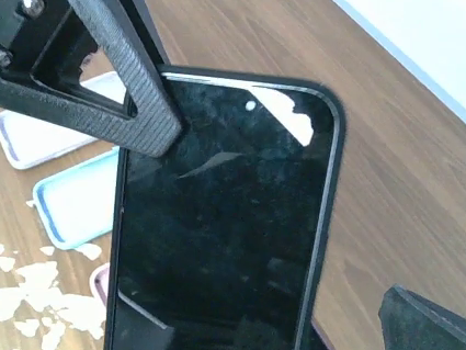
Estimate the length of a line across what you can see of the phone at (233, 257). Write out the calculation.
True size ≈ 7.4 cm
Edges: (113, 245), (320, 267)
Apparent size = √((320 - 113)² + (267 - 245)²) = 208 px
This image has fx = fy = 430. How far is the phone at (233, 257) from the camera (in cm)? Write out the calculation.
Depth = focal length · true size / apparent size = 430 · 7.4 / 208 = 15.3 cm
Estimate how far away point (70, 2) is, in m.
0.135
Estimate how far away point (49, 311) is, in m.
0.360
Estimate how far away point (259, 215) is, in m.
0.141
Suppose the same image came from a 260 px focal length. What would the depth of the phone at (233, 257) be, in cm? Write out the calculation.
Depth = focal length · true size / apparent size = 260 · 7.4 / 208 = 9.2 cm
